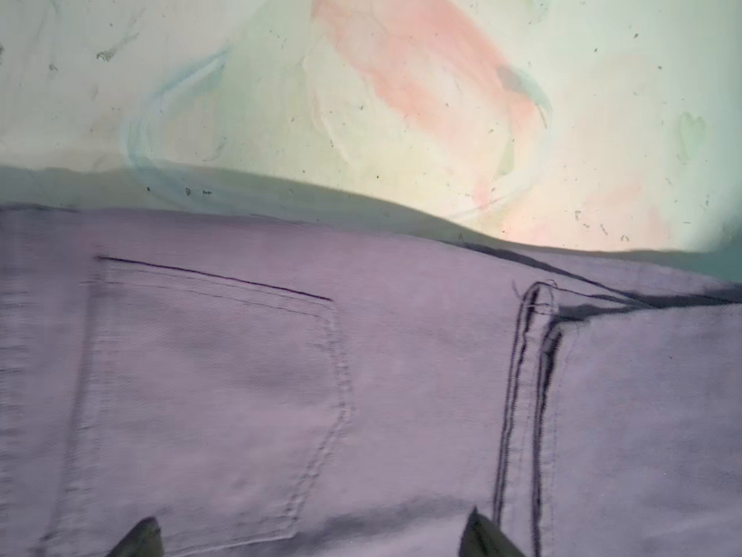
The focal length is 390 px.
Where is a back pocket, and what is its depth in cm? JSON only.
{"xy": [213, 409], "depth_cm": 17.1}
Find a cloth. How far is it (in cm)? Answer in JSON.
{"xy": [34, 377], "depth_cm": 14.7}
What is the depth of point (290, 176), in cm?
21.0
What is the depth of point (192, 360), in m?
0.168
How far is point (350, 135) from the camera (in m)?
0.221
